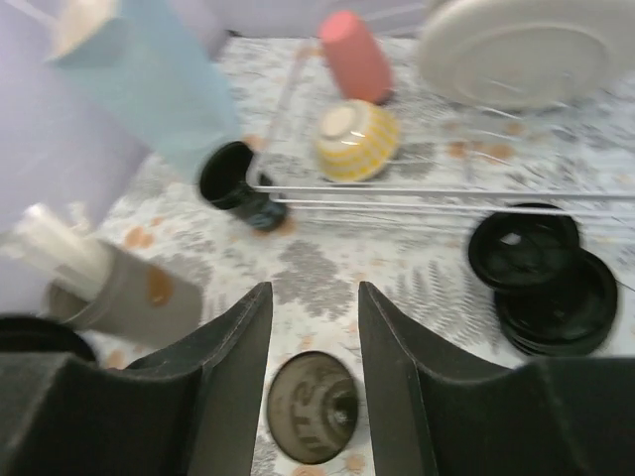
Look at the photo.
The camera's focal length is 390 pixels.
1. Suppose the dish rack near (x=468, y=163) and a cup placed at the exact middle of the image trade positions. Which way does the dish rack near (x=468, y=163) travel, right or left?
Left
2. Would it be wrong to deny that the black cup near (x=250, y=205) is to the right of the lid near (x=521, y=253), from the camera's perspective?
No
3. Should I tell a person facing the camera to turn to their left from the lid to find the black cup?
No
